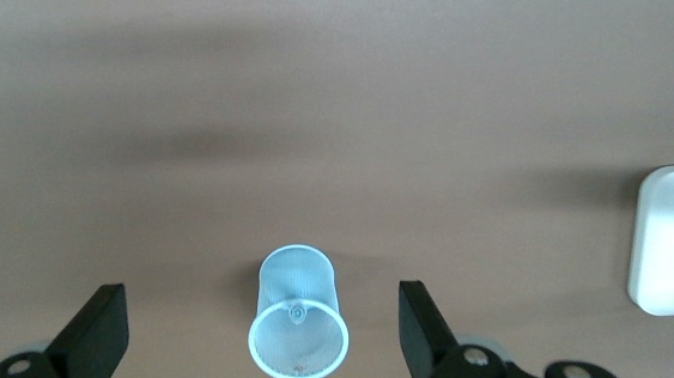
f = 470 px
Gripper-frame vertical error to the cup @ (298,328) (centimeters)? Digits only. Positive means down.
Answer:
19
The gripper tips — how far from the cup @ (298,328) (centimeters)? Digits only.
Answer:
36
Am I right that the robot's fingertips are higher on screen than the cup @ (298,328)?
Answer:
yes
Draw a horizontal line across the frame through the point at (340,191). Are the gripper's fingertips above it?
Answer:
no
